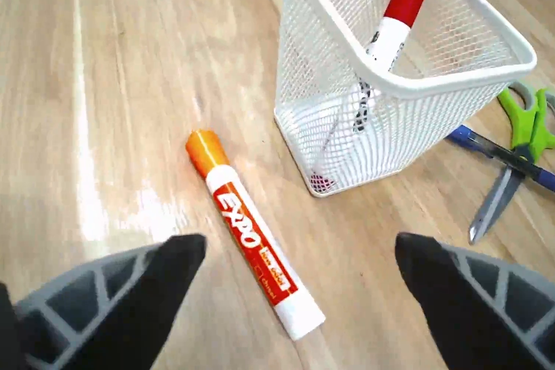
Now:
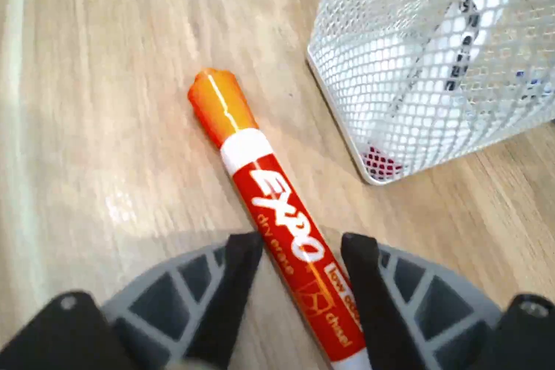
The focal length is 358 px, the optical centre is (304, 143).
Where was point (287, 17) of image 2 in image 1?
[261, 89]
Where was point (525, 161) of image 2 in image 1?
[440, 180]
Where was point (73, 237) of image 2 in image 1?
[125, 230]
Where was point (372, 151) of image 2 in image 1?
[314, 174]
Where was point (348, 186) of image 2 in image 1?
[301, 198]
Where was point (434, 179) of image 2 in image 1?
[363, 193]
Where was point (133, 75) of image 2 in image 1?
[161, 132]
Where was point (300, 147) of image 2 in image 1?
[269, 174]
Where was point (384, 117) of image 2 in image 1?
[319, 154]
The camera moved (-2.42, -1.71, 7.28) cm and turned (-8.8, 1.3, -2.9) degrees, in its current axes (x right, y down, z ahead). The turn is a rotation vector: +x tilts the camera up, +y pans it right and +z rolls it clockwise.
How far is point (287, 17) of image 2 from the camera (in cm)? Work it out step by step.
Match in image 1: (261, 89)
Lens distortion: small
With the camera's turn undone = (261, 89) rotated by (8.8, -1.3, 2.9) degrees = (255, 28)
Disparity in x = 255 − 287 = -32 px
Pixels from centre = 255 − 304 = -49 px
Depth = (focal length × move right − pixels from centre × move ahead) / disparity = (358 × (-2.42) − (-49) × 7.28) / (-32) = (-866.36 − (-356.72)) / (-32) = -509.64 / (-32) = 15.9 cm
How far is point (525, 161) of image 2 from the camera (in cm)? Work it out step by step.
Match in image 1: (440, 180)
Lens distortion: too large to triangulate
Depth ≈ 17.3 cm
